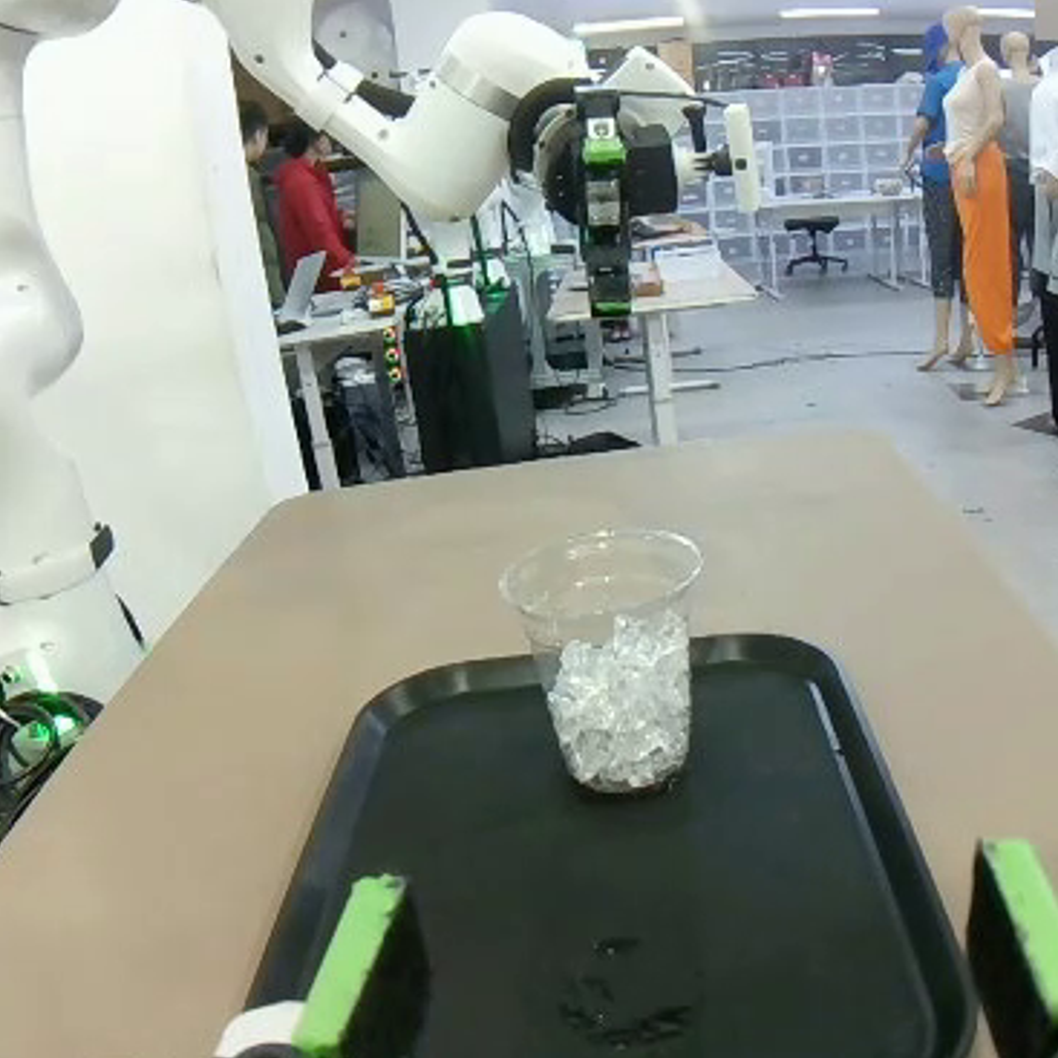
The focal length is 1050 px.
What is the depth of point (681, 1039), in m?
0.325
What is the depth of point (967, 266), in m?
4.081
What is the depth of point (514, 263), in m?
3.649
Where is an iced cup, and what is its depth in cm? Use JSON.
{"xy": [615, 661], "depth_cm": 42.7}
